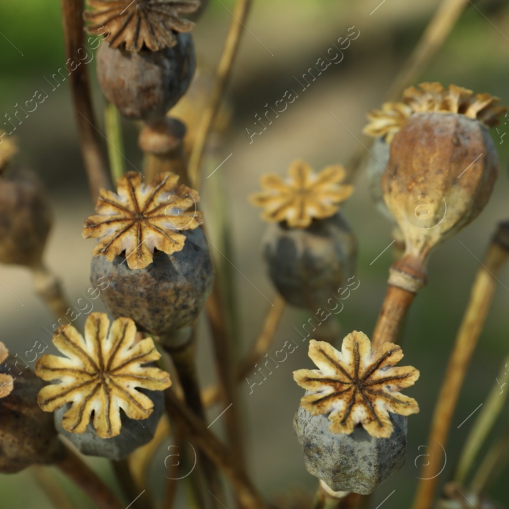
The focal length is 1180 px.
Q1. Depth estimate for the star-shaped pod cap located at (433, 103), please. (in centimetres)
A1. The star-shaped pod cap located at (433, 103) sits about 26.4 cm away.

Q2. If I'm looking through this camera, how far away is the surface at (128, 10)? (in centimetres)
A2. About 25.6 cm.

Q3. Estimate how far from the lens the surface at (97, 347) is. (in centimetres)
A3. Its depth is about 24.2 cm.

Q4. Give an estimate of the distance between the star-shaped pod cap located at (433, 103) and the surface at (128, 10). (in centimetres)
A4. Straight line: 7.0 cm.

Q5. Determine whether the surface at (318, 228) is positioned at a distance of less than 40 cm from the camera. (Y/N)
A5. Y

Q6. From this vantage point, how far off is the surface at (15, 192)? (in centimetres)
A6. Close to 30.7 cm.

